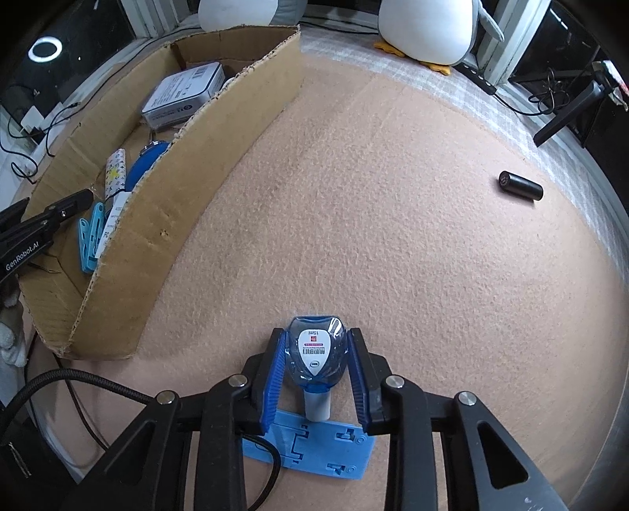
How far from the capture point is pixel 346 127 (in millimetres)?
163

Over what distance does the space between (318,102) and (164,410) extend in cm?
22.7

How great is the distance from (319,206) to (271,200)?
0.099 ft

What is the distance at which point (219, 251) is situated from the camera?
0.14 metres

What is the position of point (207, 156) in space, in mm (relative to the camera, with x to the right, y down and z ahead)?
(-58, -63, 111)

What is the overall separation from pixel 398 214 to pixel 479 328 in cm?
9.2

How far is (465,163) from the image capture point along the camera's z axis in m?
0.16

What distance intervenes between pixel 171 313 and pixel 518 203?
281 mm

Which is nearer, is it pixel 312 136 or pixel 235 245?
pixel 235 245

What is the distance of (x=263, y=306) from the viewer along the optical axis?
131 mm

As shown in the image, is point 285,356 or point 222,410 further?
point 285,356

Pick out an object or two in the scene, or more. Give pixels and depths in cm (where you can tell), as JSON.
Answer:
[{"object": "small clear-blue bottle", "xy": [314, 353]}, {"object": "flat blue plastic stand", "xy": [314, 444], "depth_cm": 10.7}, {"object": "black cylinder", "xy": [521, 185]}]

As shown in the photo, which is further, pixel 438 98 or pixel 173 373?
pixel 438 98

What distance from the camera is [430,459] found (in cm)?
4.2

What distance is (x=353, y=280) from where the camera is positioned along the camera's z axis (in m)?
0.14

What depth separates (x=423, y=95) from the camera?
179 millimetres

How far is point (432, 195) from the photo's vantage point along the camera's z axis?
0.490 ft

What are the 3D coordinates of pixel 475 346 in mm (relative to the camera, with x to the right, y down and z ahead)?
(102, 47, 125)
